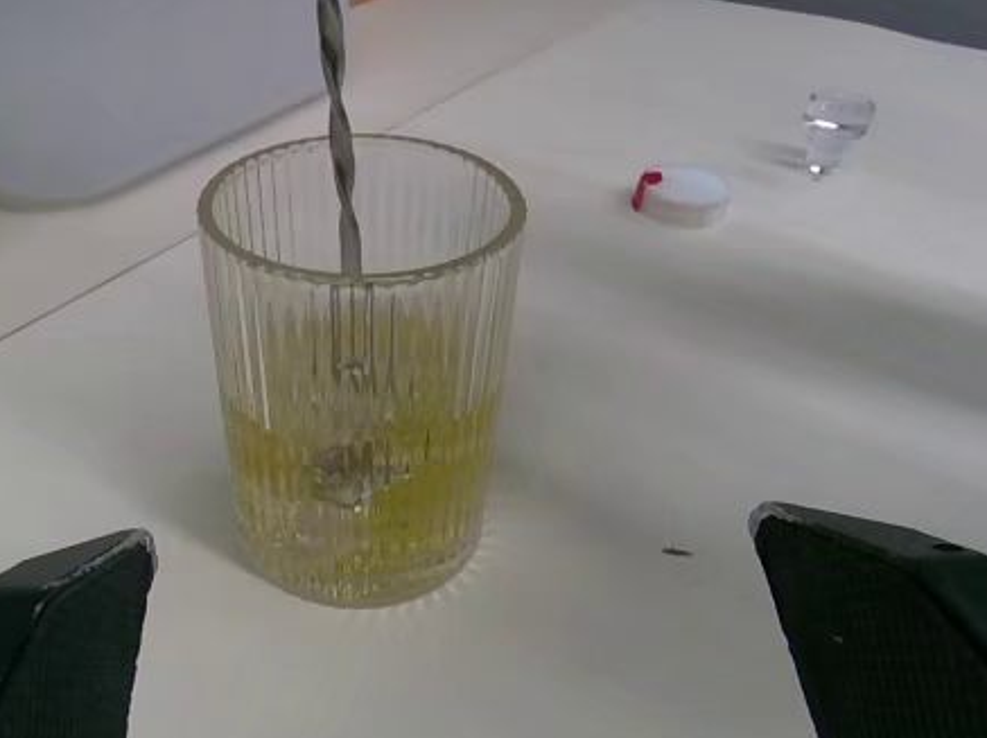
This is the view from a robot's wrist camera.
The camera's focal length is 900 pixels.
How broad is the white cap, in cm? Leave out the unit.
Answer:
3.9
